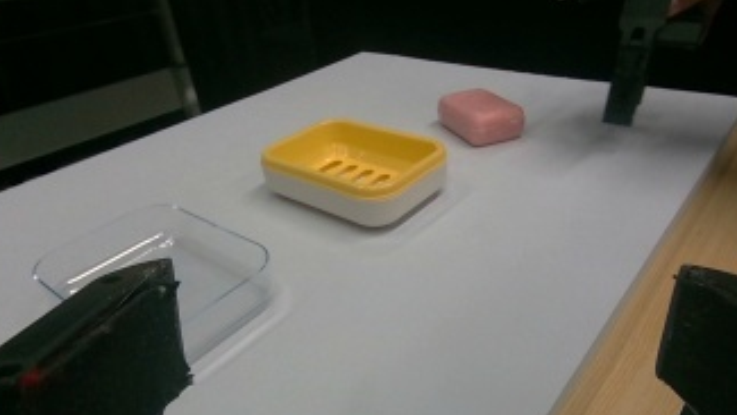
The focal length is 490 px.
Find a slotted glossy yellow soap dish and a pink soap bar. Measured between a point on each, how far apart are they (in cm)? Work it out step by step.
Slotted glossy yellow soap dish: pixel (359, 168), depth ≈ 40.6 cm
Pink soap bar: pixel (479, 114), depth ≈ 43.8 cm
Offset across the image ≈ 11.9 cm
Depth offset = 43.8 - 40.6 = 3.2 cm
Straight-line distance = sqrt(offset across the image^2 + depth offset^2) = sqrt(11.9^2 + 3.2^2) = 12.3 cm
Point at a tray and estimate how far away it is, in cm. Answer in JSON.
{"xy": [218, 259], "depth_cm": 33.7}
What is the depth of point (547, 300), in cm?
27.7
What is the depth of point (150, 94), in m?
1.840
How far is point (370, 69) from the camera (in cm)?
68.7
